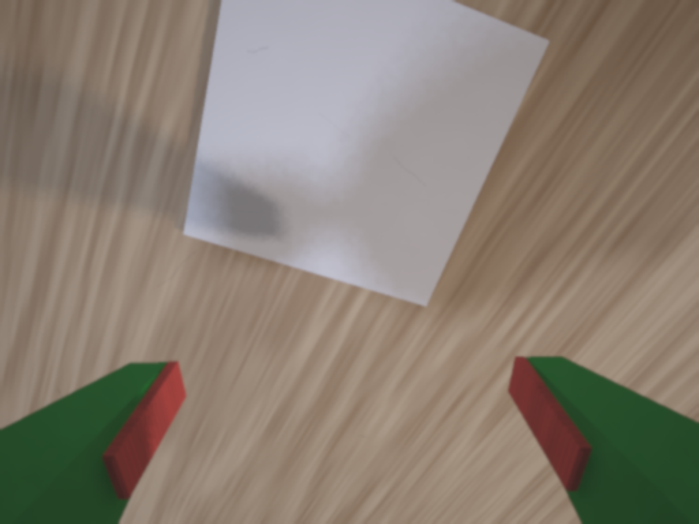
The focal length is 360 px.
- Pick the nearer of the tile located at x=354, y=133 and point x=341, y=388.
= tile located at x=354, y=133
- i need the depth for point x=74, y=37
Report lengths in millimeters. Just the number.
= 102
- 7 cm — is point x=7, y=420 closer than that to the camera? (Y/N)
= N
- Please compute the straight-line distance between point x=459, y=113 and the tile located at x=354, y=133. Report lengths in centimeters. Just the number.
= 3.2
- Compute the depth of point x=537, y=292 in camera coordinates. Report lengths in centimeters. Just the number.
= 13.2
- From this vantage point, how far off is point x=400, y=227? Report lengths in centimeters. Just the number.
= 12.0
